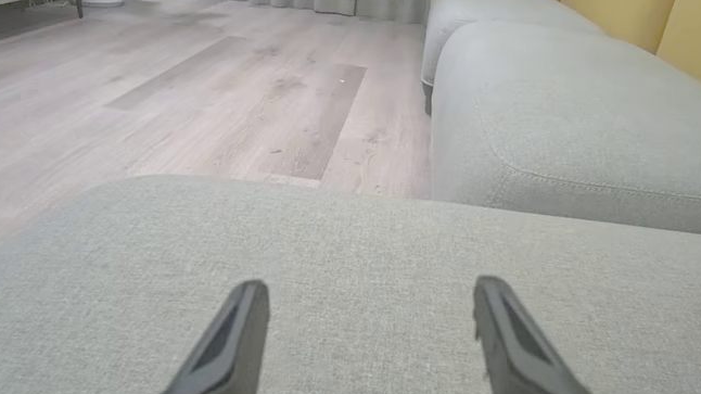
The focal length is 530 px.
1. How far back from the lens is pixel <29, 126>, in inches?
58.9 in
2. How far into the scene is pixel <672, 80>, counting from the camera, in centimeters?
103.7 cm
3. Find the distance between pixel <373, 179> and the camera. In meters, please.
1.379 m
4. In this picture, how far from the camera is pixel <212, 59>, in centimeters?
232.4 cm
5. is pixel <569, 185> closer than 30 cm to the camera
no
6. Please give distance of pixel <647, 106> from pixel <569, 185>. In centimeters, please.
30.4 cm
